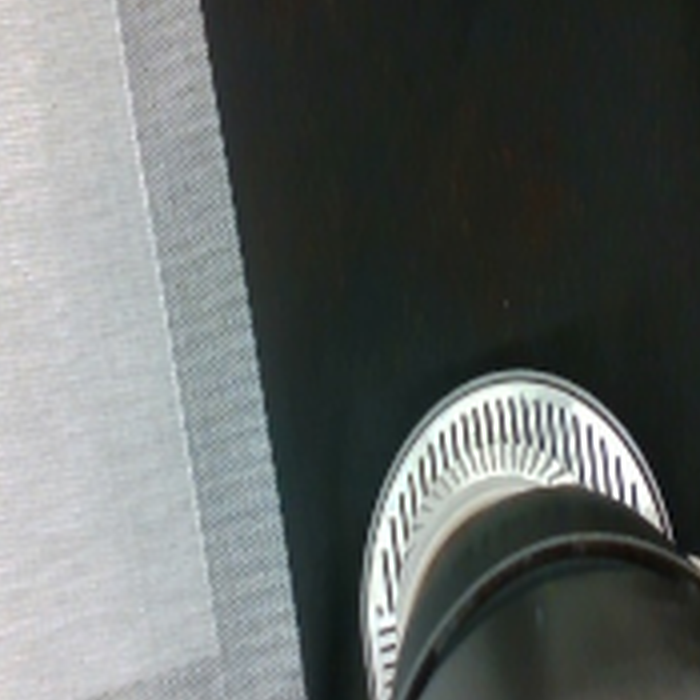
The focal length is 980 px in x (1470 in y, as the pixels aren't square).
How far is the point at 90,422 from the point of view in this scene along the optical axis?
0.51 meters

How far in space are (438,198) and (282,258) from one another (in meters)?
0.08

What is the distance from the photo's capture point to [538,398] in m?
0.46

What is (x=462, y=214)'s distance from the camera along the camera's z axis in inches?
19.09

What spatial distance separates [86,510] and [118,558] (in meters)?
0.02

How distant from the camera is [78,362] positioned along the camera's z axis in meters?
0.51

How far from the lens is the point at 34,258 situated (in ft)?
1.67

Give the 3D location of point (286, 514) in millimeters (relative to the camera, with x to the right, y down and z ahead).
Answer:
(-32, 55, 496)

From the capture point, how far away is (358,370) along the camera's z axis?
491mm

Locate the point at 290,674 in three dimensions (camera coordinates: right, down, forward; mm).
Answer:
(-30, 109, 497)

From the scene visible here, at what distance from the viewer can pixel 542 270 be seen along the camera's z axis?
0.48 metres

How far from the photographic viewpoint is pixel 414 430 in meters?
0.49

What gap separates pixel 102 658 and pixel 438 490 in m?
0.18

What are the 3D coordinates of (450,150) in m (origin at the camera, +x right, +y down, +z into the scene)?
(0.050, -0.066, 0.485)

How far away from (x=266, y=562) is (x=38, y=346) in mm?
137

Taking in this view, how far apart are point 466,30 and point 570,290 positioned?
3.91 inches

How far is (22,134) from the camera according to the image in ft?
1.67

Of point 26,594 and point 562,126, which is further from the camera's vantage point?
point 26,594

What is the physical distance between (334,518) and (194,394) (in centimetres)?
8.2
